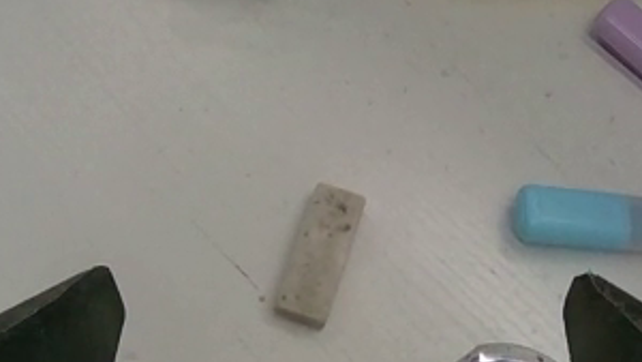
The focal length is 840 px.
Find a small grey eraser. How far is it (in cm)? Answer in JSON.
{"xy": [326, 232], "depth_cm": 32.6}
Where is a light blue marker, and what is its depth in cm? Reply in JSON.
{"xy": [570, 219], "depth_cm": 33.4}
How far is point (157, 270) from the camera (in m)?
0.32
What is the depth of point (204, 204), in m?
0.34
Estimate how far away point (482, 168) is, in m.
0.36
